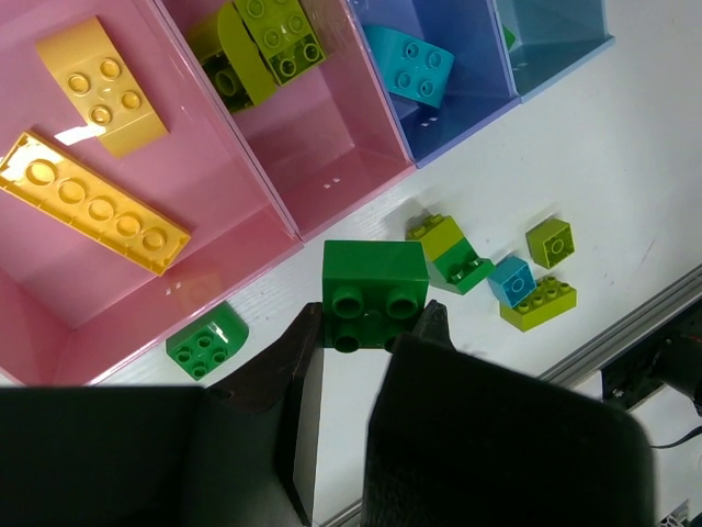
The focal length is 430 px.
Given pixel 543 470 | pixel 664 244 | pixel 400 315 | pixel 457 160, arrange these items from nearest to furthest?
1. pixel 543 470
2. pixel 400 315
3. pixel 457 160
4. pixel 664 244

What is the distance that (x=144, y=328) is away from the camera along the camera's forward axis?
0.735 ft

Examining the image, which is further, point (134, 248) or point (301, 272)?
point (301, 272)

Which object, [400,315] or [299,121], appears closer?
[400,315]

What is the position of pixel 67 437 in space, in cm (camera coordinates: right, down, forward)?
(-2.4, 1.5, 3.6)

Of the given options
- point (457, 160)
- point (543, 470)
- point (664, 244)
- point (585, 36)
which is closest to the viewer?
point (543, 470)

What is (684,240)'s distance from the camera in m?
0.49

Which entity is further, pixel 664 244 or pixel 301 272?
pixel 664 244

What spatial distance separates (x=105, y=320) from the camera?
0.26m

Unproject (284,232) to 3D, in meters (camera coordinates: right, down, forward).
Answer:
(-0.037, -0.020, 0.239)

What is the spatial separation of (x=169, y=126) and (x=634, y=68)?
1.246 feet

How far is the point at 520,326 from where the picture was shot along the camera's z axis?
38.9 centimetres

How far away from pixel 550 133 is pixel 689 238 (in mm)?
276

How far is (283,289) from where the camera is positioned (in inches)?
12.37

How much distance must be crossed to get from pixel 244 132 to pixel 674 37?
38.2 cm

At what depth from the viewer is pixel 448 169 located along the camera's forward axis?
33.1cm

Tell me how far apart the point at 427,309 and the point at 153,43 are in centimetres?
20.6

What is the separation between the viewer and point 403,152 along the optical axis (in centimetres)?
23.3

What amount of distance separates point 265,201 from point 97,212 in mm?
97

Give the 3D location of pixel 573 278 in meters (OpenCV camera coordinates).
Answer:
(0.226, 0.011, 0.437)

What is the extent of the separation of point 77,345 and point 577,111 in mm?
406

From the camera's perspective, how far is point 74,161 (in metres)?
0.22

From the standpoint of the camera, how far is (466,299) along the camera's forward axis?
389 millimetres
